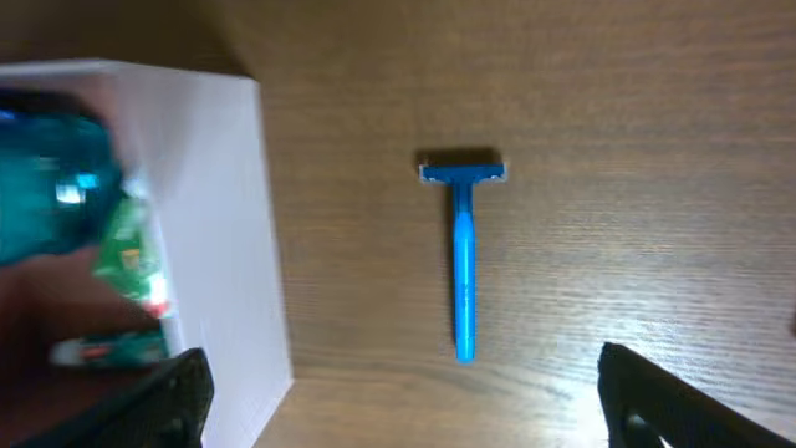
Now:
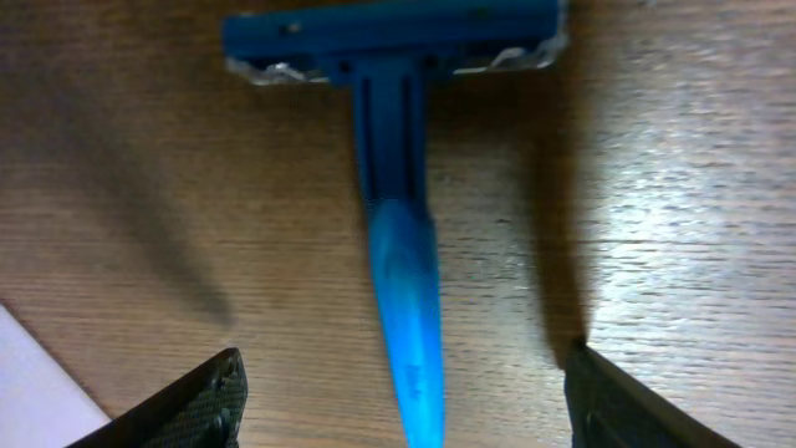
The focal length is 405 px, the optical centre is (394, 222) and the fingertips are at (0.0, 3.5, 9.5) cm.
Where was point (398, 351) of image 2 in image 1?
[458, 275]
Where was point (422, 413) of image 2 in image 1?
[466, 317]
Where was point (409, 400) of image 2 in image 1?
[461, 306]
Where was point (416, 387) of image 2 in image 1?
[464, 298]
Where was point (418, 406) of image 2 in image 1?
[464, 310]
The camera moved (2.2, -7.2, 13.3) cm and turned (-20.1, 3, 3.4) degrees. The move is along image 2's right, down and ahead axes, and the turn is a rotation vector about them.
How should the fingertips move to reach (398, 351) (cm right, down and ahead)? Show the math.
Same point in image 1: (458, 275)
Lens distortion: small
Corrected for the turn = (458, 275) rotated by (20.1, -3, -3.4) degrees = (436, 128)
Disparity in y = 128 − 351 = -223 px
Pixels from centre = 128 − 222 = -94 px
Depth = (focal length × move down − pixels from centre × move ahead) ÷ disparity = (405 × (-7.2) − (-94) × 13.3) ÷ (-223) = (-2916 − (-1250.2)) ÷ (-223) = -1665.8 ÷ (-223) = 7.5 cm
Right of the camera = (x − centre x) × depth ÷ focal length = (398 − 394) × 7.5 ÷ 405 = 0.1 cm
Down from the camera = (y − centre y) × depth ÷ focal length = (351 − 222) × 7.5 ÷ 405 = 2.4 cm
Offset = (right, down, depth) − fingertips = (0.1, 2.4, 7.5) − (0.0, 3.5, 9.5) = (0.1, -1.1, -2.0) cm
Is that point where the fingertips would close? no
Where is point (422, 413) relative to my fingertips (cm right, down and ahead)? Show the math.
Same point in image 1: (466, 317)
Lens distortion: small
Corrected for the turn = (466, 317) rotated by (20.1, -3, -3.4) degrees = (444, 169)
Disparity in y = 169 − 413 = -244 px
Pixels from centre = 169 − 222 = -53 px
Depth = (focal length × move down − pixels from centre × move ahead) ÷ disparity = (405 × (-7.2) − (-53) × 13.3) ÷ (-244) = (-2916 − (-704.9)) ÷ (-244) = -2211.1 ÷ (-244) = 9.1 cm
Right of the camera = (x − centre x) × depth ÷ focal length = (422 − 394) × 9.1 ÷ 405 = 0.6 cm
Down from the camera = (y − centre y) × depth ÷ focal length = (413 − 222) × 9.1 ÷ 405 = 4.3 cm
Offset = (right, down, depth) − fingertips = (0.6, 4.3, 9.1) − (0.0, 3.5, 9.5) = (0.6, 0.8, -0.4) cm
Is that point where the fingertips would close? yes
